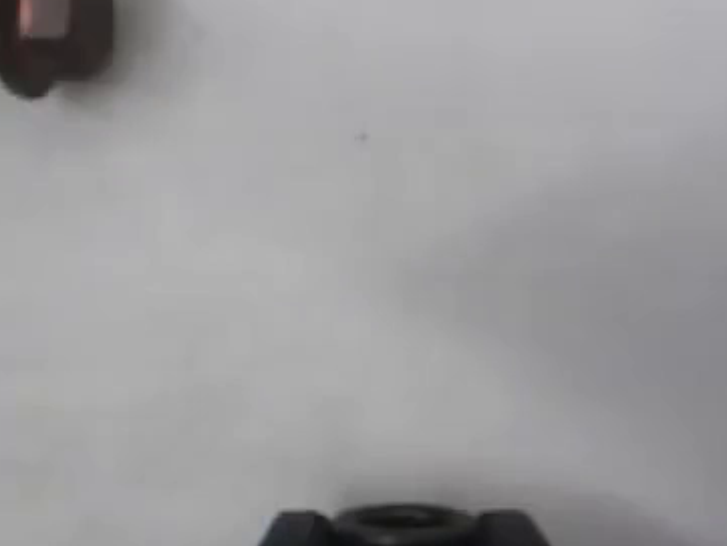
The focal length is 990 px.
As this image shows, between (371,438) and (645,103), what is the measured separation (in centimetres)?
6.2

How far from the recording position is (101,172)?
142 millimetres

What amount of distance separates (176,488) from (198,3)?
0.069 m

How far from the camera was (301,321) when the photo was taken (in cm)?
14.3

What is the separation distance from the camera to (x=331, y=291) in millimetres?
143

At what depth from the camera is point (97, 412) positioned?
0.470ft

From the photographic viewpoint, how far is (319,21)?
141 millimetres

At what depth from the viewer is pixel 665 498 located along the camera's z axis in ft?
0.473

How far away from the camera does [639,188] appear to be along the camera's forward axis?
0.466ft

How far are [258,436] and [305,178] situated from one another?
3.8 centimetres

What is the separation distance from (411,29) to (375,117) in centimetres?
1.3

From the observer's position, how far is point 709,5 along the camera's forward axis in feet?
0.461

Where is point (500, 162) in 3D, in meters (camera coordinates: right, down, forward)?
(0.020, -0.016, 0.142)

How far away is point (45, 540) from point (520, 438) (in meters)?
0.070

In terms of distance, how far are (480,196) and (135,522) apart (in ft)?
0.225

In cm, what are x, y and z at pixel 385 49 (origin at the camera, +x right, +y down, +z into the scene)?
(0.3, -3.1, 14.1)

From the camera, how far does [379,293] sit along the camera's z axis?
0.468 feet

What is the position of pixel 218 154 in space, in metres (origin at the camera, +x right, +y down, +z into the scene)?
(-0.020, -0.017, 0.142)
